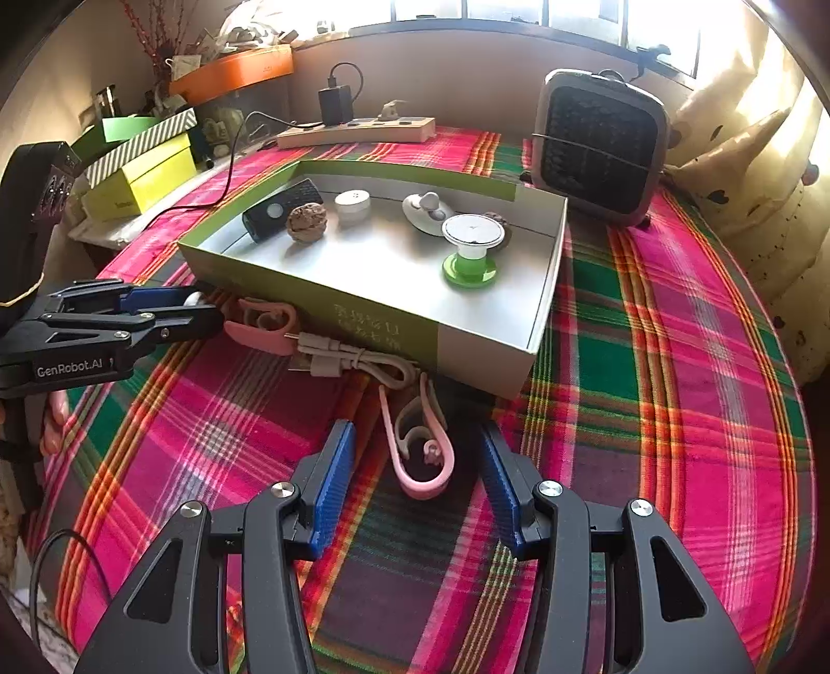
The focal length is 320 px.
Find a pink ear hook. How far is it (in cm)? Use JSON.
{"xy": [439, 448], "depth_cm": 11.4}
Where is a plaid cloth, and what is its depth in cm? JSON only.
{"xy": [658, 392], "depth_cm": 13.2}
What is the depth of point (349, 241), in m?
0.214
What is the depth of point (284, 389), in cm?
14.4
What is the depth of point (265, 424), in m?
0.132
